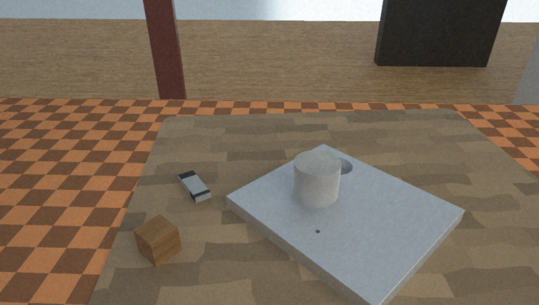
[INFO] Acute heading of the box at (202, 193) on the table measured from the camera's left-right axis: 57 deg
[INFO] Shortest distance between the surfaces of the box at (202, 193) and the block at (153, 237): 52mm
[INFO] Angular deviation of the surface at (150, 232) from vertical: 90 deg
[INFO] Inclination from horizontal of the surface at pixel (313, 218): 0 deg
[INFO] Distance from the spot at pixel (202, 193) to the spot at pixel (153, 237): 90mm
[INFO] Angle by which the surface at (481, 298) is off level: 0 deg
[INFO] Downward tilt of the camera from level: 31 deg
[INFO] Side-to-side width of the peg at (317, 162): 47mm
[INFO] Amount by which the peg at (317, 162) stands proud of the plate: 39mm
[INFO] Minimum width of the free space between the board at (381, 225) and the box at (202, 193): 23mm
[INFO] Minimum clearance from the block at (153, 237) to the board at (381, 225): 67mm
